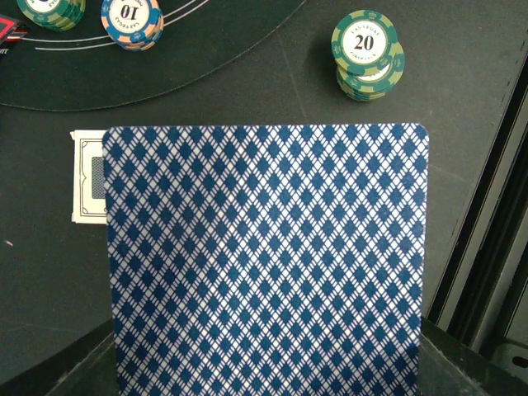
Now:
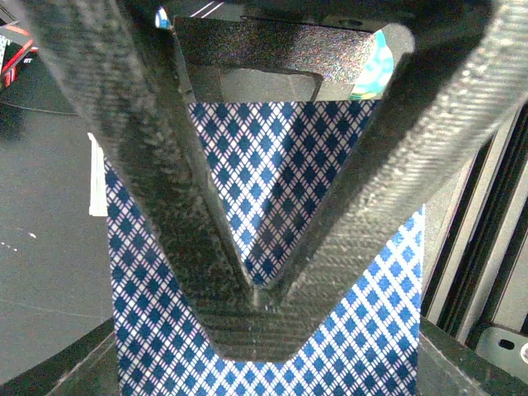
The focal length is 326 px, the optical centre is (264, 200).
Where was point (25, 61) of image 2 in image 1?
[1, 52]
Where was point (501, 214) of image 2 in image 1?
[514, 222]
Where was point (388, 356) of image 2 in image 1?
moved
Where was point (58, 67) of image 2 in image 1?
moved
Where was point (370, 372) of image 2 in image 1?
moved
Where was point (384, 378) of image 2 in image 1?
moved
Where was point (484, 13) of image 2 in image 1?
out of view
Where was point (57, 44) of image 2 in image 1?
moved
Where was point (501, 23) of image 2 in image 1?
out of view
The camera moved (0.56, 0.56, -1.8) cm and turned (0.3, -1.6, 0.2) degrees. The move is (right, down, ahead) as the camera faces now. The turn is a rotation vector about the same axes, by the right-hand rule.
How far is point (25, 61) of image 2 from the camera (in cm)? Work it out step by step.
Same point in image 1: (1, 52)
Lens distortion: small
Without the rotation = (1, 52) rotated by (-0.3, 1.6, -0.2) degrees = (16, 58)
Shift in x = 16 - 25 = -9 px, too small to triangulate
Depth ≈ 26.1 cm
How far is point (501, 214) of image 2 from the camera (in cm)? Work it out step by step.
Same point in image 1: (514, 222)
Lens distortion: small
Without the rotation = (514, 222) rotated by (-0.3, 1.6, -0.2) degrees = (529, 223)
Shift in x = 529 - 501 = 28 px
Pixels from centre = 529 - 264 = 265 px
Depth = (focal length × move right - pixels from centre × move ahead) / shift = (326 × 0.56 - 265 × (-1.8)) / 28 = (182.56 - (-477)) / 28 = 659.56 / 28 = 23.6 cm
